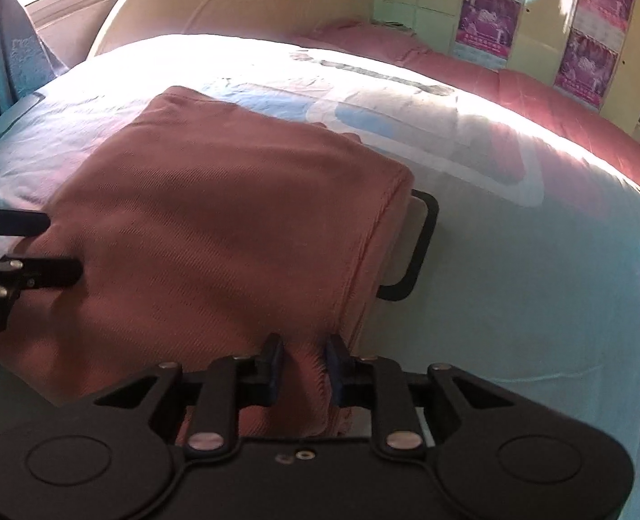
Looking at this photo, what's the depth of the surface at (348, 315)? 14.8 cm
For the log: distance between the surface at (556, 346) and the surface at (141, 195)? 28.1 cm
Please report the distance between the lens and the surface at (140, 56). 46.9 cm
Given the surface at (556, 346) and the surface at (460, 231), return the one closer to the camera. The surface at (556, 346)
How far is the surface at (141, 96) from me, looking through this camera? 34.4 cm
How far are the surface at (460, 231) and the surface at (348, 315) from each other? 13.0 cm
